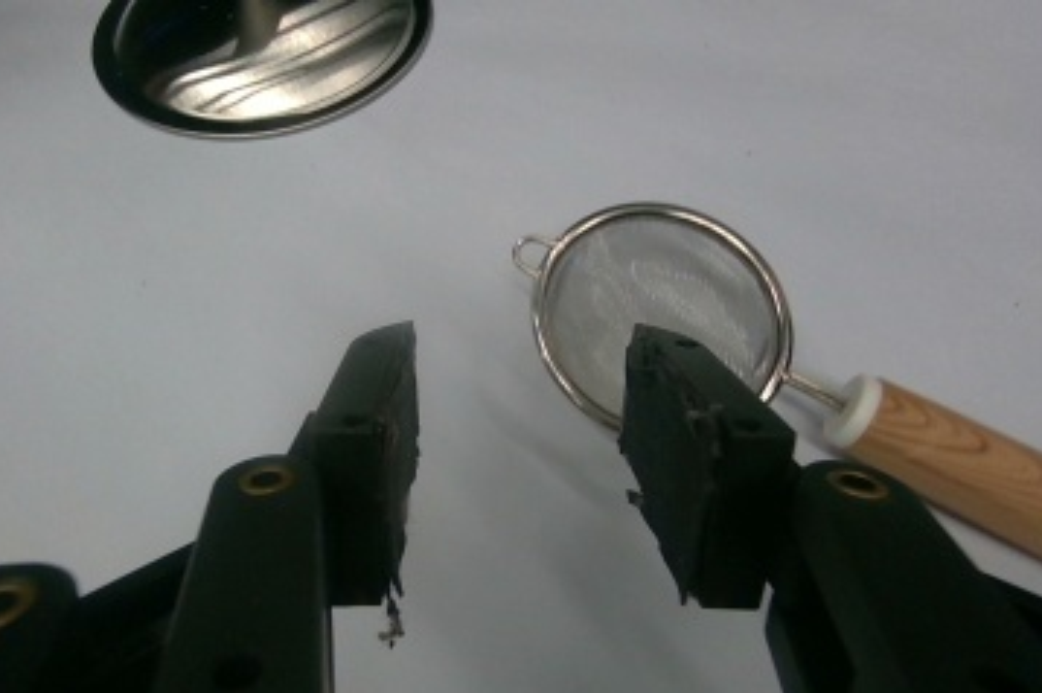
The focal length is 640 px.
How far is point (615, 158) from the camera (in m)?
0.235
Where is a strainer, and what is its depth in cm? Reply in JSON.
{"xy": [650, 266], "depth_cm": 20.8}
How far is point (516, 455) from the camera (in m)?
0.180
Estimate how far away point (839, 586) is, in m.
0.057
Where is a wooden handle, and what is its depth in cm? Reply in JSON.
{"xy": [967, 467], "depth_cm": 14.9}
